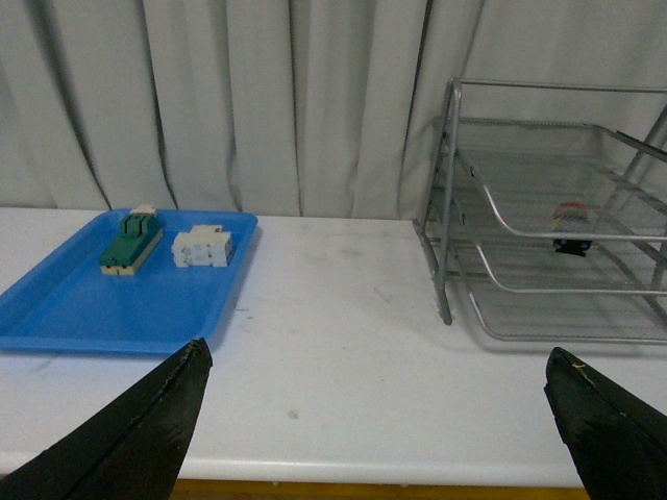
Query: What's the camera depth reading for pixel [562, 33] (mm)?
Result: 566 millimeters
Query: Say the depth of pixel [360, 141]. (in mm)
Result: 660 millimeters
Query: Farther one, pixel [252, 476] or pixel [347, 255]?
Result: pixel [347, 255]
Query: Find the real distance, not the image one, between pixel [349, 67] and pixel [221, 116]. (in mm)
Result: 205 millimeters
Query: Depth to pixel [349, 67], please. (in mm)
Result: 597 millimeters
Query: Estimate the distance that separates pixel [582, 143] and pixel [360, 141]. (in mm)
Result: 329 millimeters
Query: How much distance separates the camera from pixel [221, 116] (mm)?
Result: 629 millimeters
